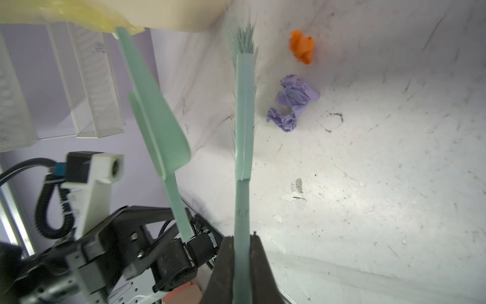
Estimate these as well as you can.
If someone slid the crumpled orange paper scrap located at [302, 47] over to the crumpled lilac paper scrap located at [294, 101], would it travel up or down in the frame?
down
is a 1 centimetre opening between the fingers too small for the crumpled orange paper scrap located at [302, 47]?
yes
